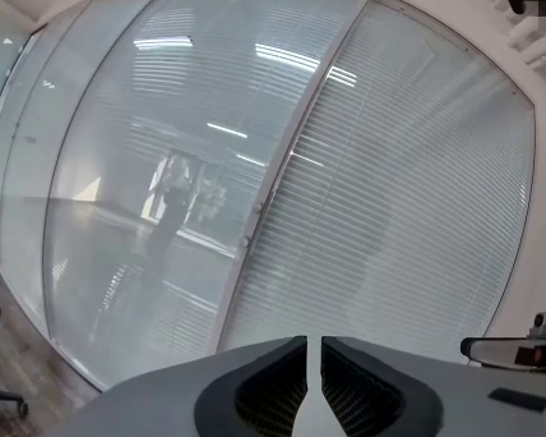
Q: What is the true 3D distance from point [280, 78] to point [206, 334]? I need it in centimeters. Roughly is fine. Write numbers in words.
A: ninety-four centimetres
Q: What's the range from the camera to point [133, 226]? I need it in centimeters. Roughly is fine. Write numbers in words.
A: sixty-eight centimetres
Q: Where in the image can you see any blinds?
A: [415, 212]
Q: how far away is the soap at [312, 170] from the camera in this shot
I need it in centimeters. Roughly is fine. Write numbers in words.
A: soap not visible
